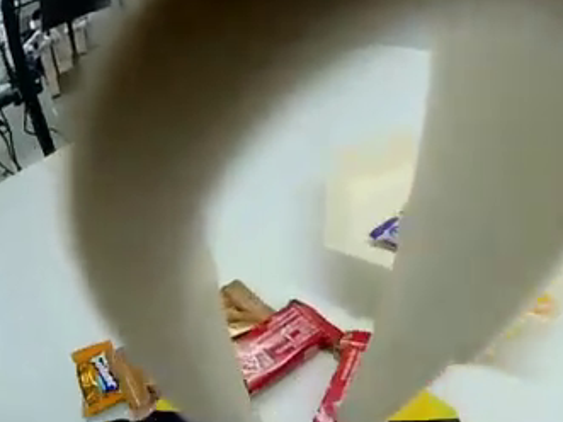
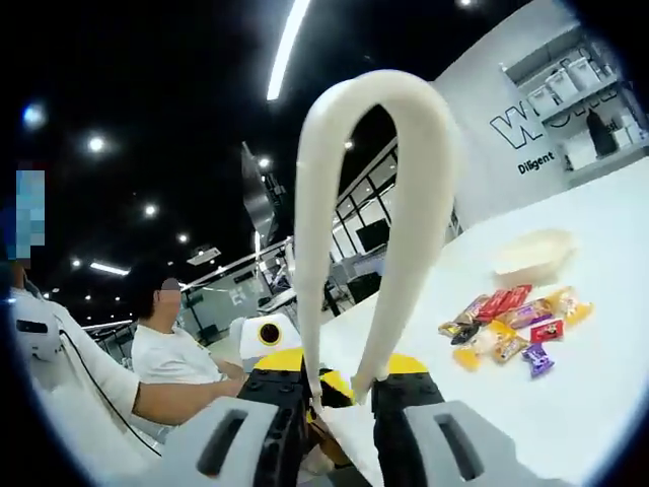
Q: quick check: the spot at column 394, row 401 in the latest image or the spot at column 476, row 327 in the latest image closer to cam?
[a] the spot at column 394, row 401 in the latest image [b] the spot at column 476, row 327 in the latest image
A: [a] the spot at column 394, row 401 in the latest image
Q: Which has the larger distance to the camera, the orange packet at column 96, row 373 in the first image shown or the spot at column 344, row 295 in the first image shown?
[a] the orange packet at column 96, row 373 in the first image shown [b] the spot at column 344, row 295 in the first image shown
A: [b] the spot at column 344, row 295 in the first image shown
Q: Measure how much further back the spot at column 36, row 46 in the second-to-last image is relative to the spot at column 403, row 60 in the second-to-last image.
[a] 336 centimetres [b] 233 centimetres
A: [b] 233 centimetres
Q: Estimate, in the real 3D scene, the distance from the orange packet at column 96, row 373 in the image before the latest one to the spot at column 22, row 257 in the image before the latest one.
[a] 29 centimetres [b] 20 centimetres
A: [b] 20 centimetres
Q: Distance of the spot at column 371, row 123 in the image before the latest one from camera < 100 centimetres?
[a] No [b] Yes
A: [b] Yes
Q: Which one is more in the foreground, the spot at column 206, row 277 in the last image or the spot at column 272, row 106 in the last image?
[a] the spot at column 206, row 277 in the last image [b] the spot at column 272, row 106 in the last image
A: [b] the spot at column 272, row 106 in the last image
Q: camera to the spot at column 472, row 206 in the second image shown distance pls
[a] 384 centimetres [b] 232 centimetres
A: [b] 232 centimetres
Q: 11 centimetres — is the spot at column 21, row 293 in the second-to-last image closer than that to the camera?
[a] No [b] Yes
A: [a] No
